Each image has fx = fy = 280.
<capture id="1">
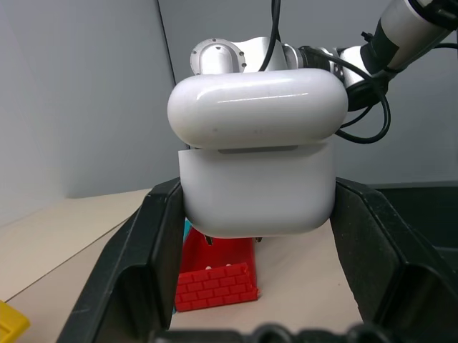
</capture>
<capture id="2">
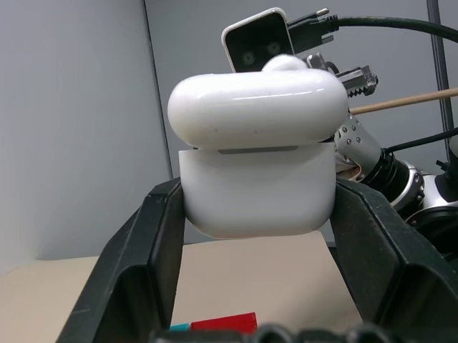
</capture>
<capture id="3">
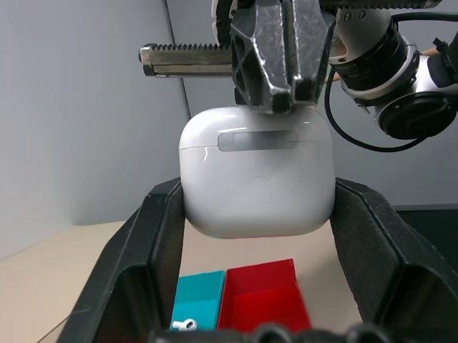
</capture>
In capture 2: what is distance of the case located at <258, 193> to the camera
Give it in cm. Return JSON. {"result_cm": 8.8}
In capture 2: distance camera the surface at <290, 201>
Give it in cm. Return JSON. {"result_cm": 8.6}
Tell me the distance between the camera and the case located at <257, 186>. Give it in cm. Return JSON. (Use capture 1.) {"result_cm": 8.6}
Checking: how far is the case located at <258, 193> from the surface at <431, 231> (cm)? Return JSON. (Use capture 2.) {"result_cm": 27.1}
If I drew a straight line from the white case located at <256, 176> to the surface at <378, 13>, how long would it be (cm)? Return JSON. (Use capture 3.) {"result_cm": 19.1}
